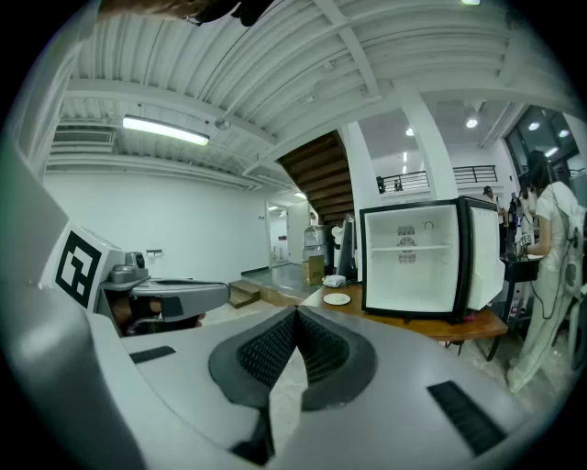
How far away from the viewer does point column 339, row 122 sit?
Depth: 7.3 ft.
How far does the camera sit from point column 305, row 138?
Close to 9.0 ft.
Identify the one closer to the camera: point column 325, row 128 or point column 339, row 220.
Point column 325, row 128 sits closer.
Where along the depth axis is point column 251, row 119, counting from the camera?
Point column 251, row 119 sits about 8.1 ft away.
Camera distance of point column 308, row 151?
The camera is 11.0 ft from point column 308, row 151.
